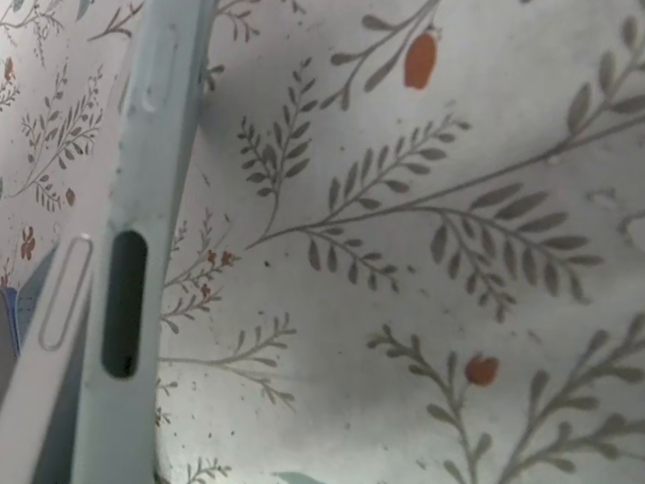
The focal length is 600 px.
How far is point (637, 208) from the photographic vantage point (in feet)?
0.395

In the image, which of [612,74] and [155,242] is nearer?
[155,242]

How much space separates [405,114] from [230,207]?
5.7 cm

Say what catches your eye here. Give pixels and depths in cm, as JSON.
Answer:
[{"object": "light-blue soft phone case", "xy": [123, 442], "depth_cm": 7.5}]

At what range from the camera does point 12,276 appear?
10.89 inches

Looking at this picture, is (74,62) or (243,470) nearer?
(243,470)

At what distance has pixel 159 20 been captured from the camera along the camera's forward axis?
0.351 feet

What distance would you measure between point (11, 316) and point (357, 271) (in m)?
0.182

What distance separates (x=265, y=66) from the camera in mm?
171

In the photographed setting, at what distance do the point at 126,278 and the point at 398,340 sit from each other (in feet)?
0.247

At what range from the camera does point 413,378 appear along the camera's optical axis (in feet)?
0.471

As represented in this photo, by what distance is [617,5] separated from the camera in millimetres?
122

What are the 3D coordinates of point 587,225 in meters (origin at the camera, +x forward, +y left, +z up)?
(0.125, -0.041, 0.003)

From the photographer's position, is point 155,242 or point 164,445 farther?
point 164,445

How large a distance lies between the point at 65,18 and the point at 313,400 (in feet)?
0.622

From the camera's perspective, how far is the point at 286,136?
0.544 ft

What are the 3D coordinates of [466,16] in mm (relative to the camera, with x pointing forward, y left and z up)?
(138, -26, 43)

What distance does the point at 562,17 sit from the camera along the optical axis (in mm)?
127
